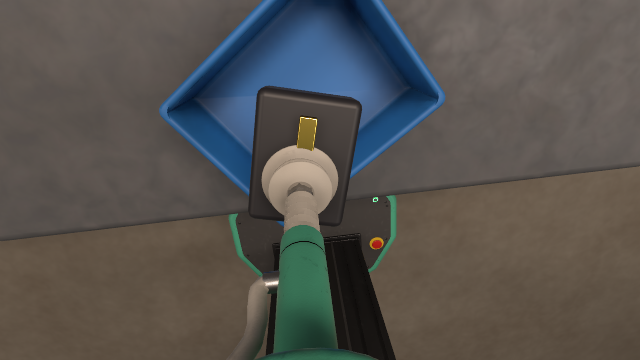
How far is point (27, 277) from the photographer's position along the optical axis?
52.92 inches

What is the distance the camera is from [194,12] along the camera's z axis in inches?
13.85

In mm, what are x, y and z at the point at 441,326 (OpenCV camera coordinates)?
(610, 735, 1627)

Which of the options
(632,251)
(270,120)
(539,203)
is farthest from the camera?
(632,251)

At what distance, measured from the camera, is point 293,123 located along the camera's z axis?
0.181 meters

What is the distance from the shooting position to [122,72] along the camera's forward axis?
1.216 ft

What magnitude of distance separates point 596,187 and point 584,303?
0.671 m

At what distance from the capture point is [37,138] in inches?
15.48

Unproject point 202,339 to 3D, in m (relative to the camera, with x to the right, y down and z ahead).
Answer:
(-0.561, 0.762, 1.549)

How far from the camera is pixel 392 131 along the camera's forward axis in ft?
1.113

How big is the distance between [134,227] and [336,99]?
1.354 m

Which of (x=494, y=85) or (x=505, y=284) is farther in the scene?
(x=505, y=284)

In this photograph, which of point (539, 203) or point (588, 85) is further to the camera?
point (539, 203)

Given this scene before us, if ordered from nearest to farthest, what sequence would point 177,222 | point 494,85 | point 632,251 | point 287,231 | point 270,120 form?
point 287,231
point 270,120
point 494,85
point 177,222
point 632,251

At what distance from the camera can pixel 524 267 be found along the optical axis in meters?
1.511

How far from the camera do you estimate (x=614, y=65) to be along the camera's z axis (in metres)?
0.407

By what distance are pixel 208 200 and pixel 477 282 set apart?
1478 mm

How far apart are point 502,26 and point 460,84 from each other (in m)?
0.076

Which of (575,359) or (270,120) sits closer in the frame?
(270,120)

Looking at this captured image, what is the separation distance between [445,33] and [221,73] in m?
0.264

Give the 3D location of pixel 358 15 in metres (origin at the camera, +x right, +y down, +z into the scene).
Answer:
(0.042, -0.181, 0.357)

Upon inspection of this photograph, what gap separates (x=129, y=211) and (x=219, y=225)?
0.893m

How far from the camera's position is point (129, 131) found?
0.398 meters
